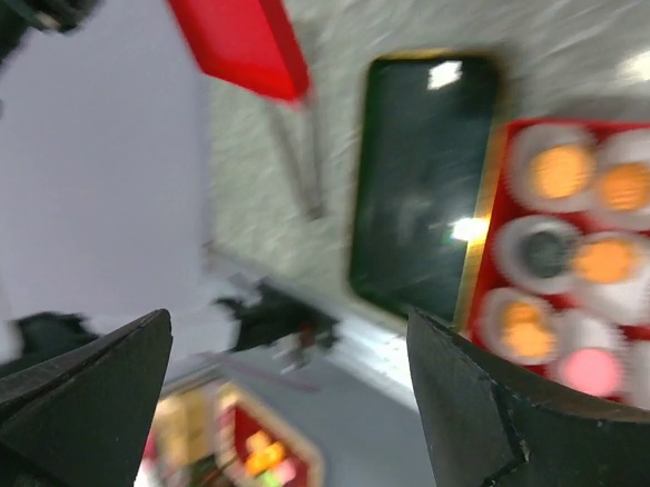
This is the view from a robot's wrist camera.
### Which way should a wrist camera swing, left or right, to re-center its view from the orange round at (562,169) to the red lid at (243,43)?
left

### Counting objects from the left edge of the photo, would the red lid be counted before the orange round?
yes

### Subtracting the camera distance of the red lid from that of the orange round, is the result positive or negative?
positive

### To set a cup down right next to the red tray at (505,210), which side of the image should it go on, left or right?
right

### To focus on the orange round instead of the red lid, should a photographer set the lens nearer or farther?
farther

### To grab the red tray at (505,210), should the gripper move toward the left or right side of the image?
right

